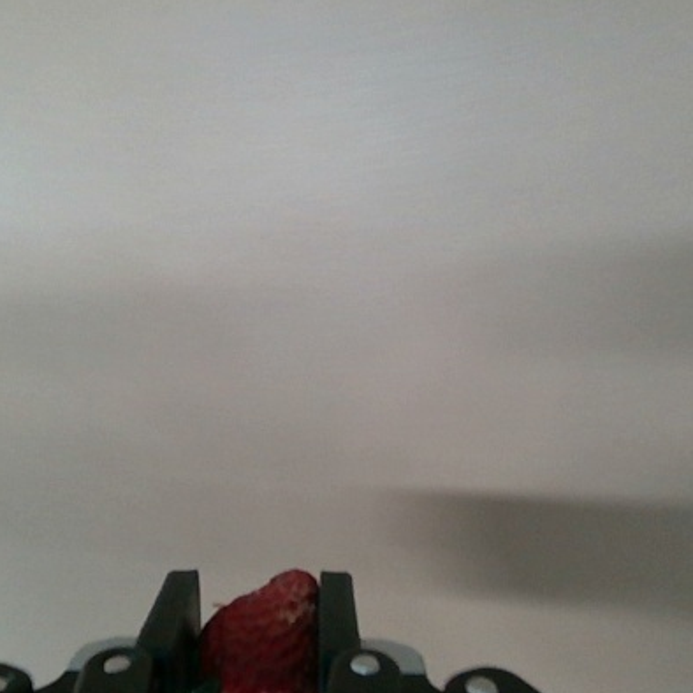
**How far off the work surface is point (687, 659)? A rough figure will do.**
0 centimetres

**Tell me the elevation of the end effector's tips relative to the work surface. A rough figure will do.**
8 centimetres

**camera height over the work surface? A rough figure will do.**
21 centimetres

